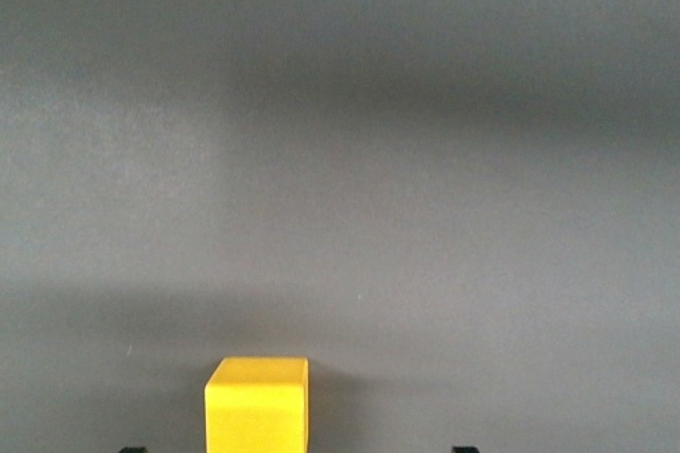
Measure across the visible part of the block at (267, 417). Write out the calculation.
Real size ~ 5.1 cm
Opposite edges: (205, 417), (308, 417)
Apparent size = 308 - 205 = 103 px
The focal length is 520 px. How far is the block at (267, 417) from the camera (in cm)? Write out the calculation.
Depth = focal length * real size / apparent size = 520 * 5.1 / 103 = 25.7 cm
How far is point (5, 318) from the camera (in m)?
0.304
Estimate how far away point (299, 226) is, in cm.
29.6
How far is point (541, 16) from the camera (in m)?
0.282
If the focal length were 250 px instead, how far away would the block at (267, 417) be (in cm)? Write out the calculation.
Depth = focal length * real size / apparent size = 250 * 5.1 / 103 = 12.4 cm
